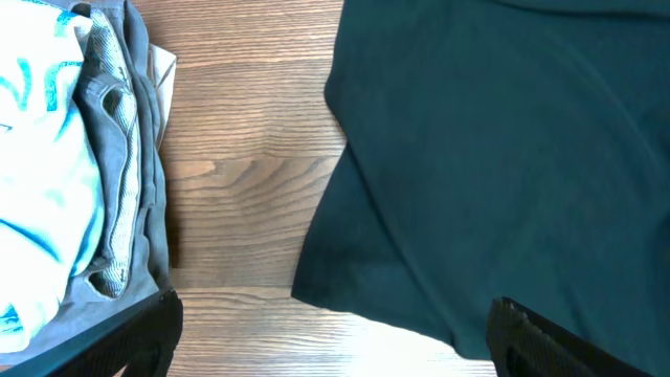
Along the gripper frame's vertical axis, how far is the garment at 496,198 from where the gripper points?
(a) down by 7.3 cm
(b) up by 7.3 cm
a
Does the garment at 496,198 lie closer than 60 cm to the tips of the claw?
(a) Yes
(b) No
a
